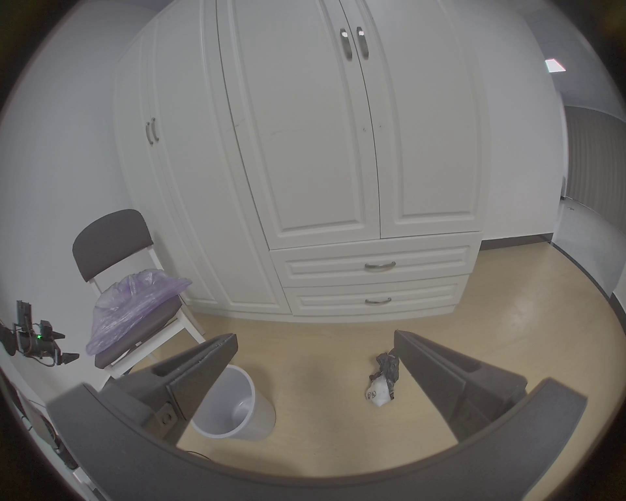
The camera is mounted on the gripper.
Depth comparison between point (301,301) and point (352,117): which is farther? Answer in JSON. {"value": "point (301,301)"}
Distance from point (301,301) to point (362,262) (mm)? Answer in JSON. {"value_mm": 335}
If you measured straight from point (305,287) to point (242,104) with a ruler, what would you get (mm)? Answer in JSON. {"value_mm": 690}
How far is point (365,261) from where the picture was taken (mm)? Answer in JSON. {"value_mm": 579}
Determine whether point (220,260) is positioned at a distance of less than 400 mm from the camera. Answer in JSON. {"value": false}
